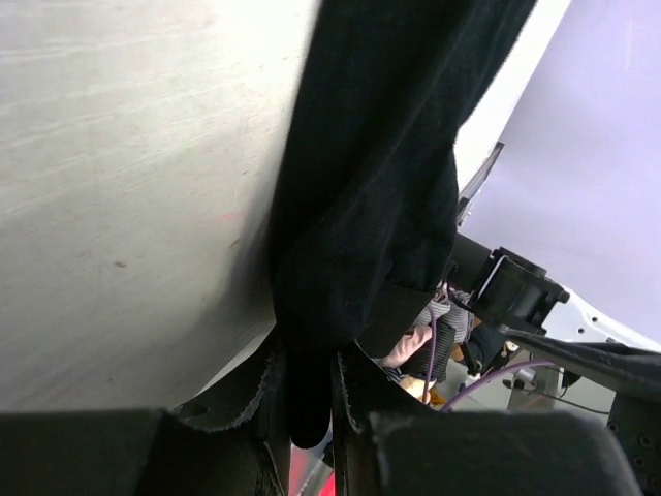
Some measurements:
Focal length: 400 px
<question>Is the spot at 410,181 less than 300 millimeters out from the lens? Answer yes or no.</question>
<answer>Yes.</answer>
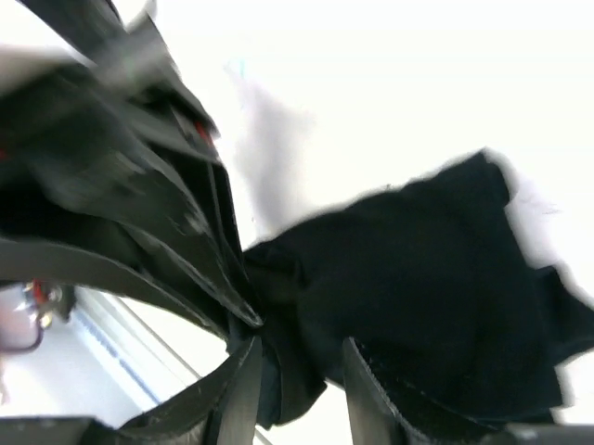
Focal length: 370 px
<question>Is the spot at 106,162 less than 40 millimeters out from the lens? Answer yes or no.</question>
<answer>No.</answer>
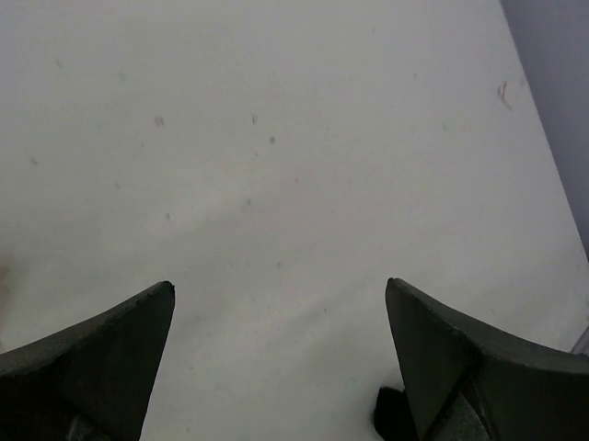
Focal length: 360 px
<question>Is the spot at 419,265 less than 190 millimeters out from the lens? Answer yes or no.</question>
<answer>No.</answer>
